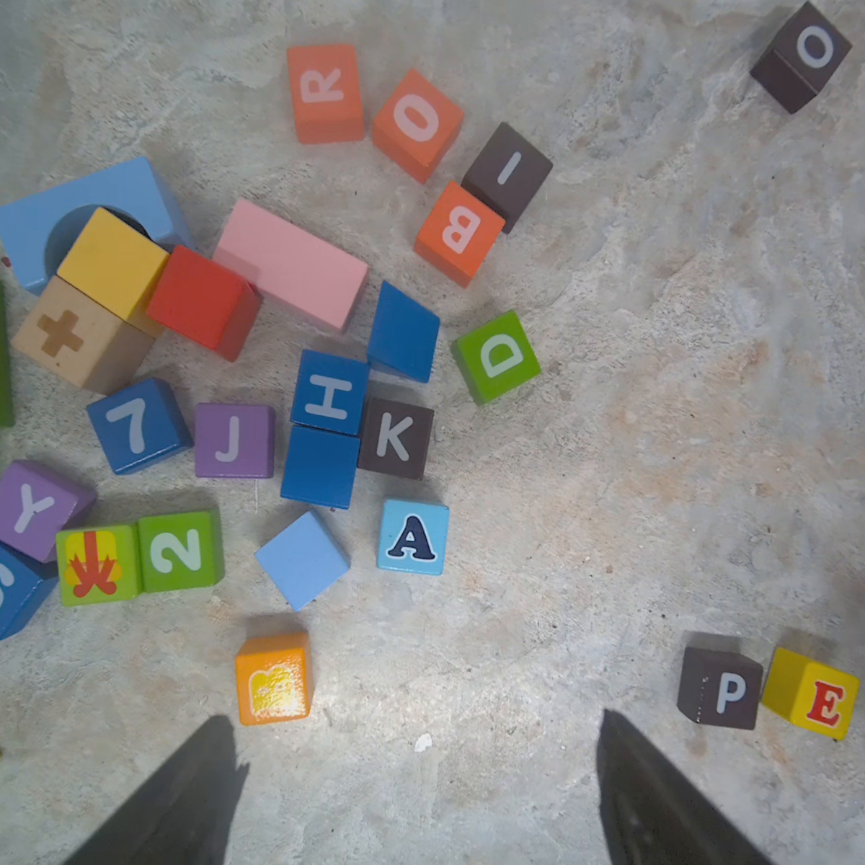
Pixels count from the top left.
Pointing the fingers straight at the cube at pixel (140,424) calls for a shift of eleven centimetres to the left and one centimetre up.
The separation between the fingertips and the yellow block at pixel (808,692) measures twenty-two centimetres.
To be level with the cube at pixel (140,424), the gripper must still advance twelve centimetres.
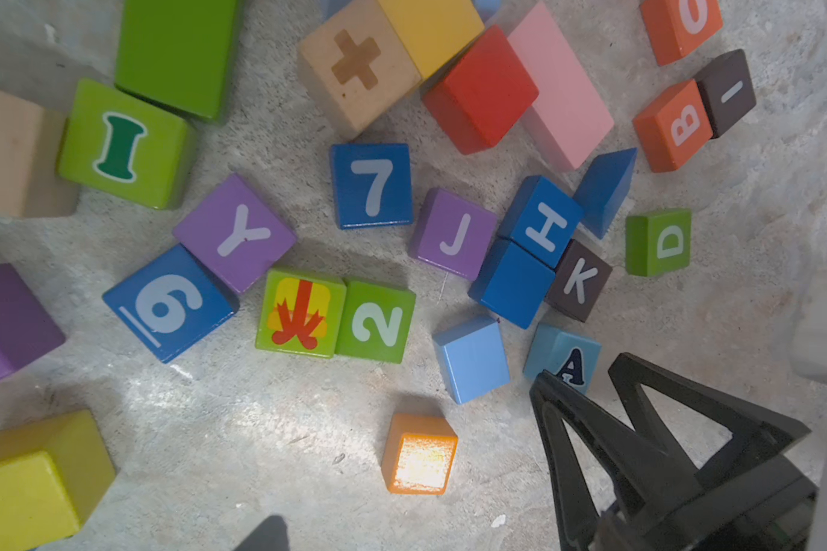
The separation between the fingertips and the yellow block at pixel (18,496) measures thirteen centimetres.
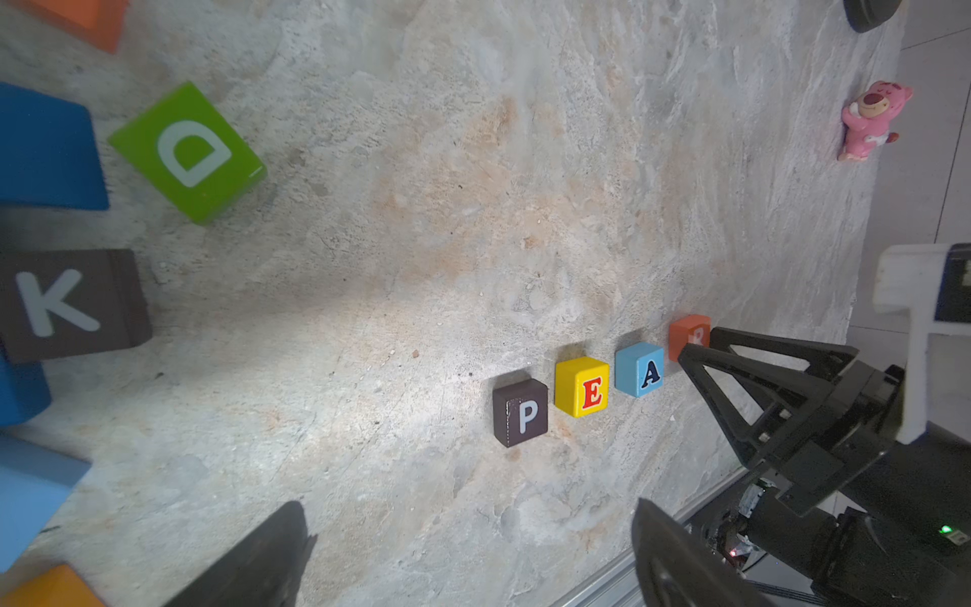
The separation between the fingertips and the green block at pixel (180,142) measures fourteen centimetres.
